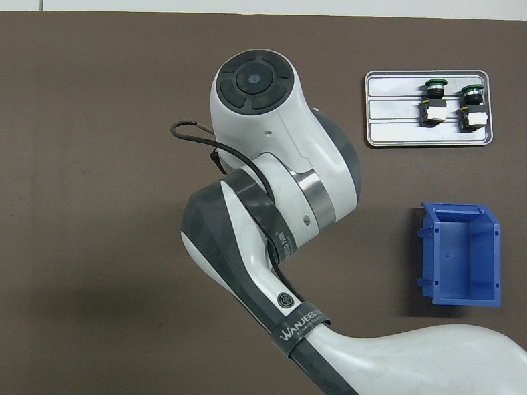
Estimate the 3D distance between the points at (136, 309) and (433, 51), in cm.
74.8
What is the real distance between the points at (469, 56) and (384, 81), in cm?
17.2
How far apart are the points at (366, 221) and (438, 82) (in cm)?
29.2
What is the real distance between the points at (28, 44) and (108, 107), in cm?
19.7
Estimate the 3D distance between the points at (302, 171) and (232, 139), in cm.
7.5
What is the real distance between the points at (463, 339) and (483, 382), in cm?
3.3
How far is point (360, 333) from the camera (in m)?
0.839
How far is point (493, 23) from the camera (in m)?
0.885
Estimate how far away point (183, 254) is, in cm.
84.7
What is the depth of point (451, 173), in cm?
85.8
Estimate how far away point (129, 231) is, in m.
0.849
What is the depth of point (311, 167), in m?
0.408
